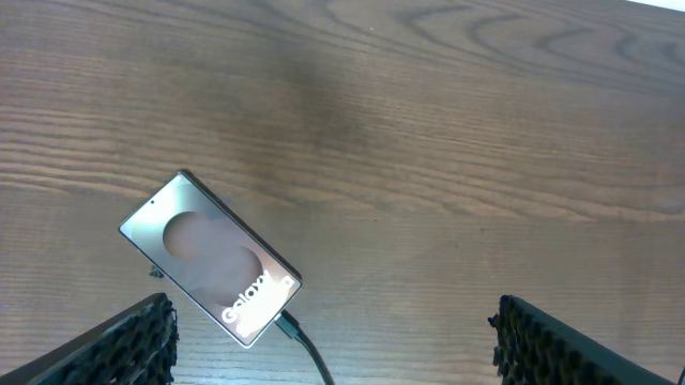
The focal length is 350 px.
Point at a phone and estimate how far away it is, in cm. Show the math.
Position in the image: (184, 229)
Edges: (150, 198), (277, 316)
Span in pixels = sqrt((277 - 150)^2 + (316 - 198)^2) = 173 px
Real span: about 16.4 cm
Distance = focal length * real span / span in pixels = 350 * 16.4 / 173 = 33.2 cm
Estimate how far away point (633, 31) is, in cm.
52.9
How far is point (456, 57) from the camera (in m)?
0.450
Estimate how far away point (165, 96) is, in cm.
36.4
